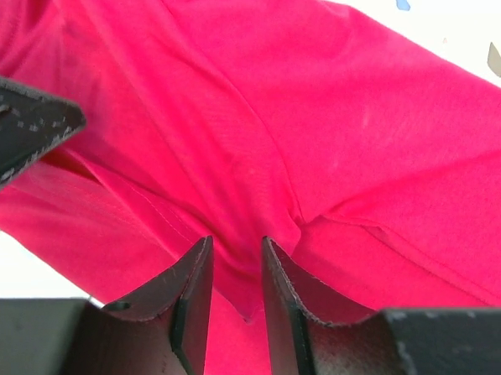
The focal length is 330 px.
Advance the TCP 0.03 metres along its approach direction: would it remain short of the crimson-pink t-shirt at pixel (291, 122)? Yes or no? Yes
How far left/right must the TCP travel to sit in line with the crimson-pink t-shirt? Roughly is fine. Right: 0.03 metres
